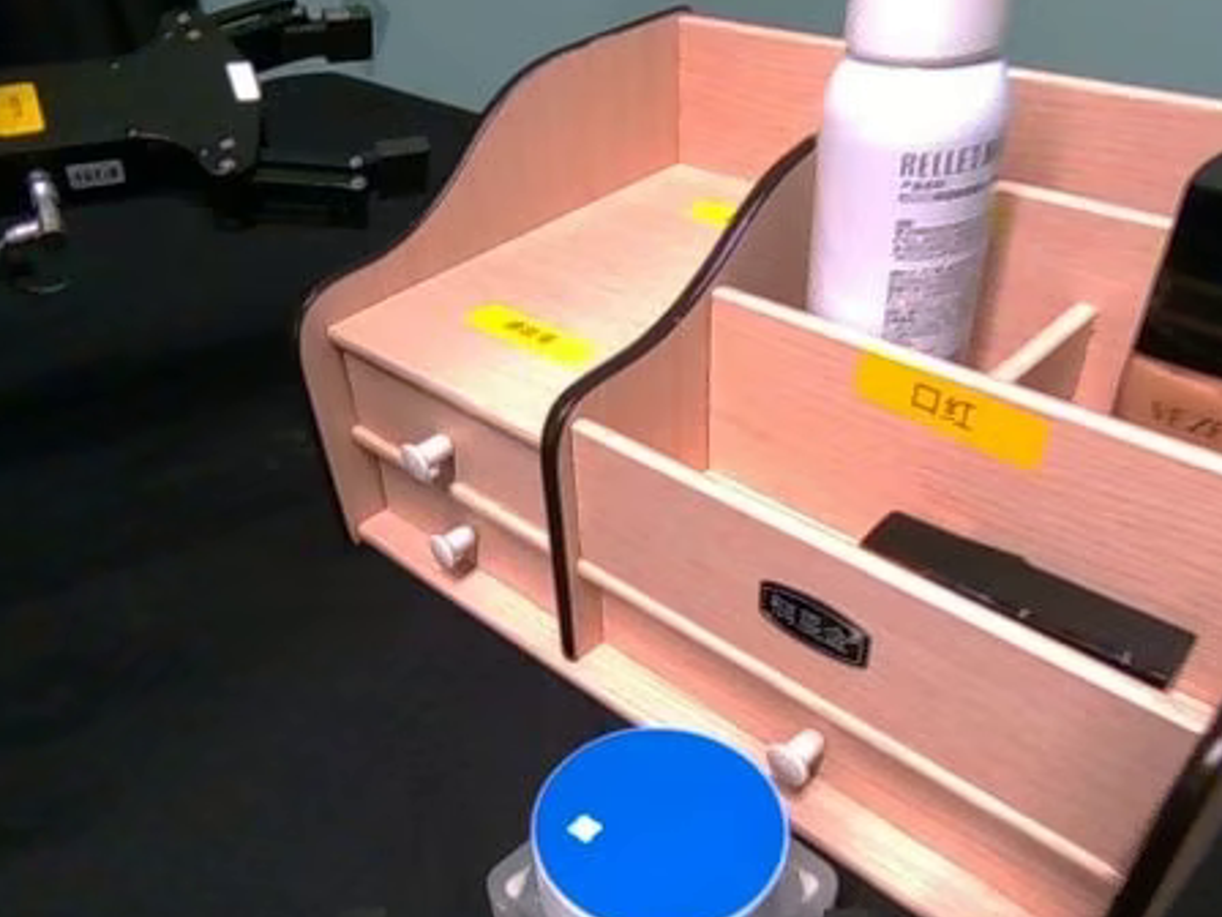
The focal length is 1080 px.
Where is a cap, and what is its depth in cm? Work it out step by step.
Pixel: (928, 1)
Endpoints: (849, 5), (1007, 5)
Apparent size = 1007 - 849 = 158 px
True size ≈ 3.3 cm
Distance = focal length × true size / apparent size = 1080 × 3.3 / 158 = 22.6 cm
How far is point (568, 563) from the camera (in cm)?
30.4
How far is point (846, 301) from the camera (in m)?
0.274
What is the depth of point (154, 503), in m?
0.422
